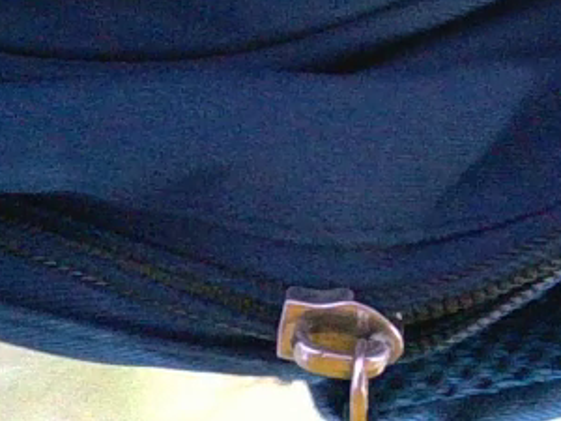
Query: Calculate the distance from the slider at column 335, row 326 to the point at column 122, row 268.
A. 3.1 cm B. 1.8 cm
Result: A
Query: So how far away from us is the slider at column 335, row 326 in this picture?
A. 17.3 cm B. 10.2 cm C. 29.4 cm D. 49.8 cm
Result: B
Query: Of the point at column 537, row 261 and the point at column 15, row 356, which has the smaller depth?
A. the point at column 15, row 356 B. the point at column 537, row 261
Result: B
Query: What's the camera depth reading for the point at column 36, row 298?
A. 10.5 cm B. 5.8 cm
Result: A
Query: What's the depth to the point at column 272, row 21?
A. 21.3 cm B. 6.1 cm C. 3.3 cm D. 11.4 cm
Result: D
Query: Estimate how far from the lens the point at column 122, row 268 is.
A. 10.6 cm B. 4.9 cm C. 2.3 cm
Result: A
Query: What distance separates the point at column 73, row 317 from the camera?
A. 17.6 cm B. 10.6 cm
Result: B
